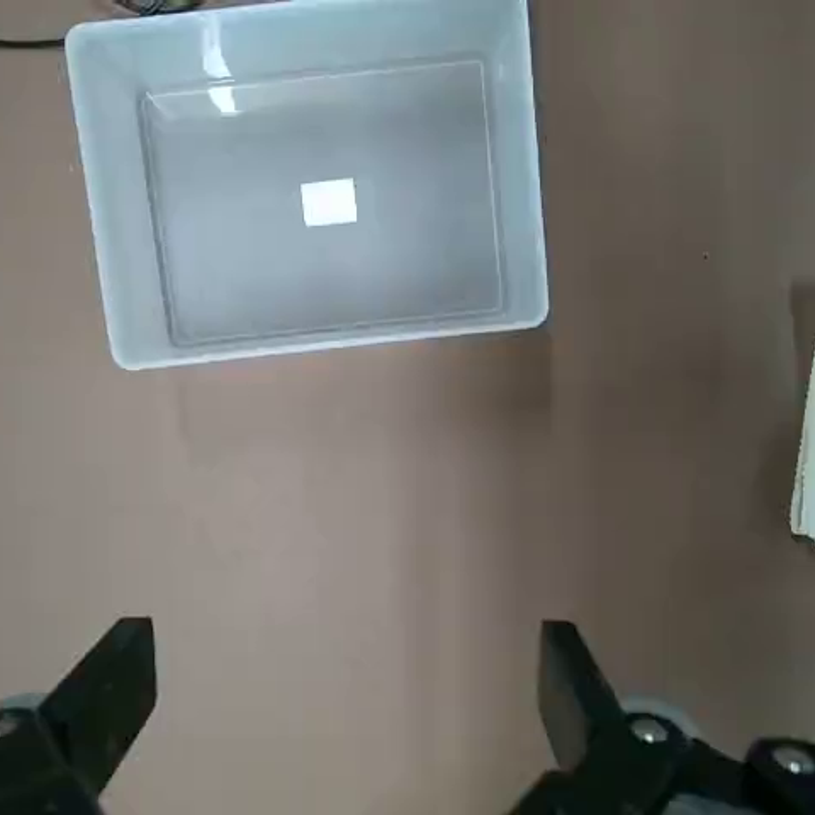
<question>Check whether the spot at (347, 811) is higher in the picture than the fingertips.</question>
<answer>no</answer>
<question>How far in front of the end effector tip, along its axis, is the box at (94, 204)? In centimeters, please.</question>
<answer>approx. 33.4 centimeters</answer>
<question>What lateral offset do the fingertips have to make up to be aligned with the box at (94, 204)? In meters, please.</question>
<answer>left 0.208 meters</answer>
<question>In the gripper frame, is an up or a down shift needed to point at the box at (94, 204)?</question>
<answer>up</answer>
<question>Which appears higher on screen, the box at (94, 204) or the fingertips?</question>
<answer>the box at (94, 204)</answer>
